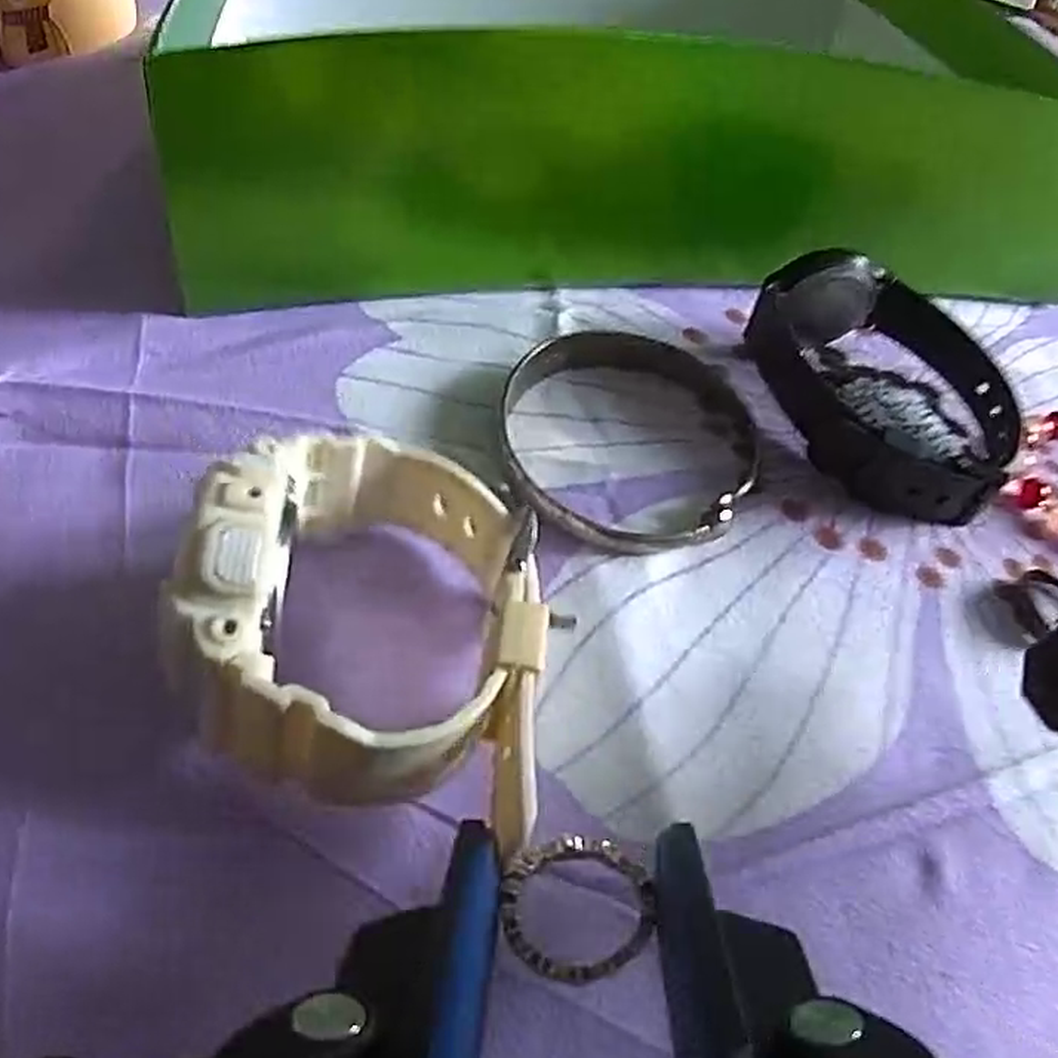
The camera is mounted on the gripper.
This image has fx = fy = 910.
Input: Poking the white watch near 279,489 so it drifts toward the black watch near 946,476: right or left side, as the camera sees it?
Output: Left.
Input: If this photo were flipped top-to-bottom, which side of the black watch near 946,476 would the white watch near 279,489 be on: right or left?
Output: Left.
